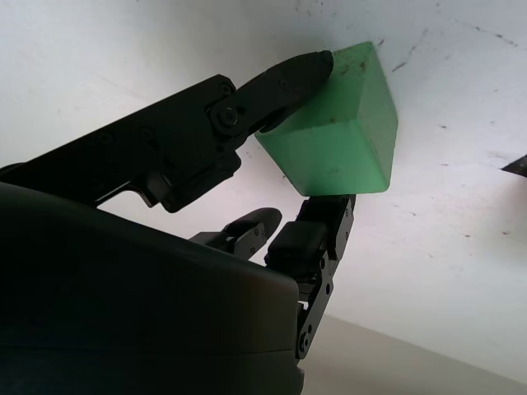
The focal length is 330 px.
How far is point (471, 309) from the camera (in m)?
0.394
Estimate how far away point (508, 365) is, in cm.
58.1
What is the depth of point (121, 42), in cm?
18.8
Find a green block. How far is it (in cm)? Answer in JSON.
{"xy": [332, 148], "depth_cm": 13.6}
